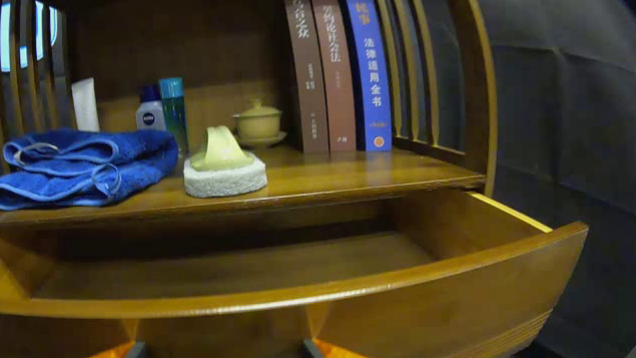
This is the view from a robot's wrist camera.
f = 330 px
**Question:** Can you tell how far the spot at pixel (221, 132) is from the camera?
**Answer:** Around 11.3 inches.

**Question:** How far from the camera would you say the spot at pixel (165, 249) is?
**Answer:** Around 14.9 inches.

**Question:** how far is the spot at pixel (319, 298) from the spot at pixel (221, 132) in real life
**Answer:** Around 8.3 inches.

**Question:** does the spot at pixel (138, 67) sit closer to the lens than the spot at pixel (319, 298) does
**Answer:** Nope.

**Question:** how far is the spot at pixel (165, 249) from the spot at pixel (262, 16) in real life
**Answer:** Around 19.3 inches.

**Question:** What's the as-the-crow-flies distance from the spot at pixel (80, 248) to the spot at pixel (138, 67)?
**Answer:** Around 14.9 inches.

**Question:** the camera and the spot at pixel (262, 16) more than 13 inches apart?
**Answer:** Yep.

